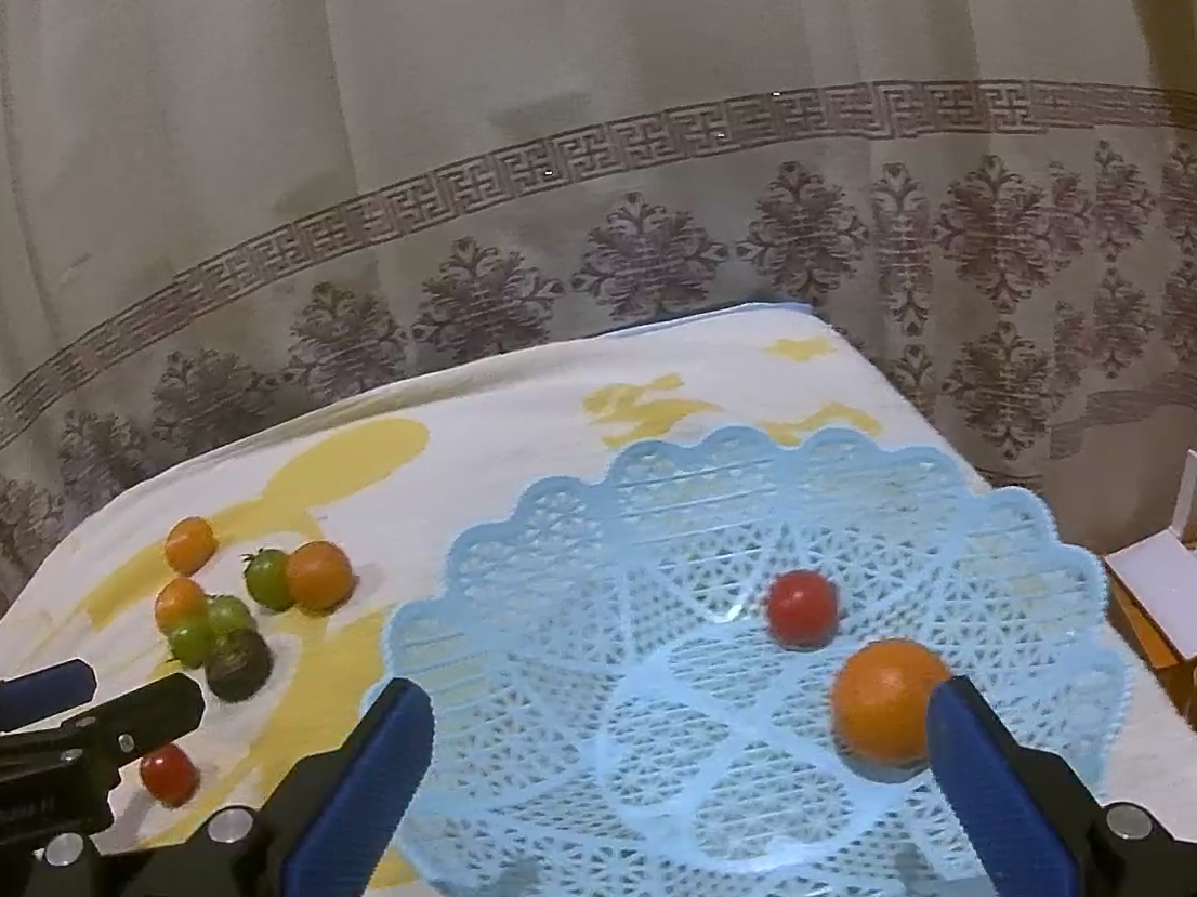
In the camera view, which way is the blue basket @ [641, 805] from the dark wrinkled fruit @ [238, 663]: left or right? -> Right
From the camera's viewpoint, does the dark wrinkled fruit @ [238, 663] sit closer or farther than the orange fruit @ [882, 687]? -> Farther
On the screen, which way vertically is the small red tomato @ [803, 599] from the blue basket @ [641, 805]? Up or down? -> Up
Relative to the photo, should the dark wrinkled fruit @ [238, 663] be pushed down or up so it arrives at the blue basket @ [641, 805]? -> Down
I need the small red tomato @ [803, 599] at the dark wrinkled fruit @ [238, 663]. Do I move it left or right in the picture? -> Left
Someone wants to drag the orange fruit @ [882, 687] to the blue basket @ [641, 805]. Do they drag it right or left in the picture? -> Left
